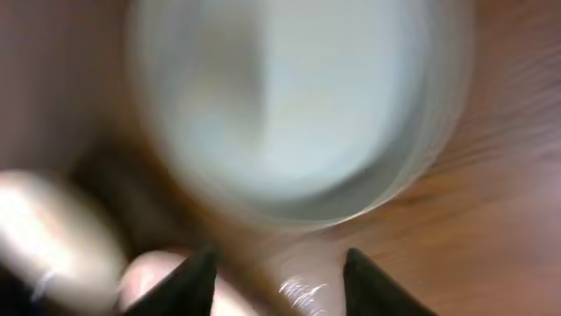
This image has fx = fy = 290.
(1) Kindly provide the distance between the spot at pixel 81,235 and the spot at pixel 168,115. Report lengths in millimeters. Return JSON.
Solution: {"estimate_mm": 231}
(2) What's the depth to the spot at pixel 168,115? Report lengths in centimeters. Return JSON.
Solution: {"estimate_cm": 23}
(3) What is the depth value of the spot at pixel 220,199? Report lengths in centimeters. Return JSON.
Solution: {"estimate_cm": 24}
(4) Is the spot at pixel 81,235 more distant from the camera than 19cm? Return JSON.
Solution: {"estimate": true}
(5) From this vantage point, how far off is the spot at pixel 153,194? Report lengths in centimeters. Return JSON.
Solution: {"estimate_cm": 27}
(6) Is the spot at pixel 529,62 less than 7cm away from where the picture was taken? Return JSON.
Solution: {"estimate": false}
